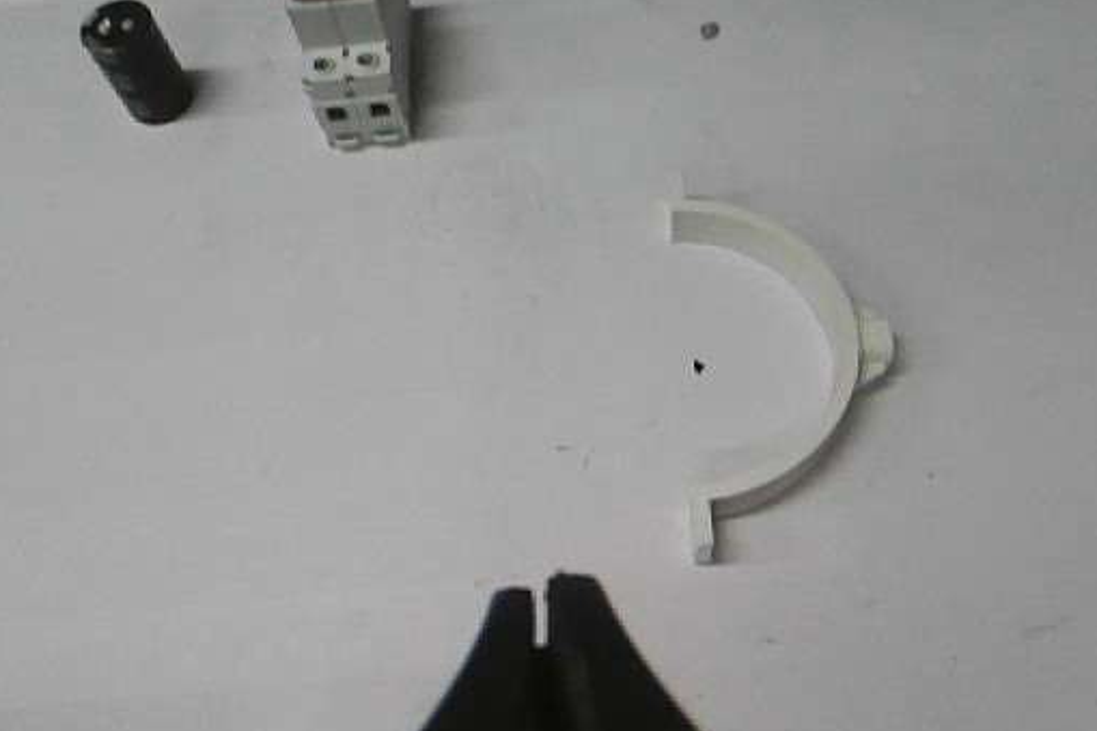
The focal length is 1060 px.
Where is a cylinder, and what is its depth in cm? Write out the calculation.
Position in the image: (123, 39)
Edges: (110, 81), (166, 43)
Apparent size = sqrt((166 - 110)^2 + (81 - 43)^2) = 68 px
True size ≈ 2.8 cm
Depth = focal length * true size / apparent size = 1060 * 2.8 / 68 = 43.6 cm
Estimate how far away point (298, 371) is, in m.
0.404
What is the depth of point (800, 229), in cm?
41.1
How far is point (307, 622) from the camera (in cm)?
35.8
